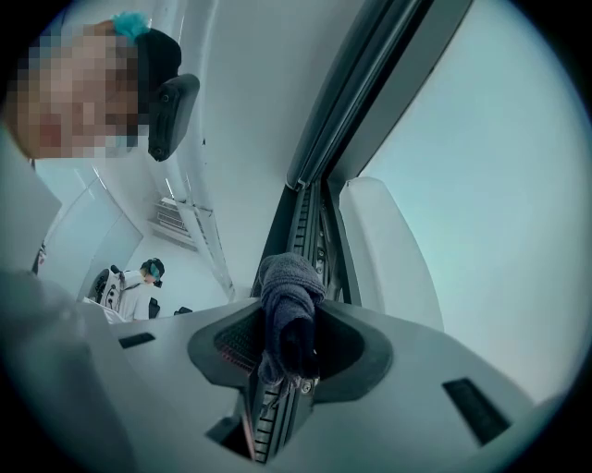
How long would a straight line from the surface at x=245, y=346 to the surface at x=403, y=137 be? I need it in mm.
276 mm

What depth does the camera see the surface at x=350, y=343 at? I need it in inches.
2.4 in

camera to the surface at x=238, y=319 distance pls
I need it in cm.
6.9 cm

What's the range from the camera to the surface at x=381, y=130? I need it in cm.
15.0 cm

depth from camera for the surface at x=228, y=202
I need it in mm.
489 mm

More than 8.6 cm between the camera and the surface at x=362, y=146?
Yes

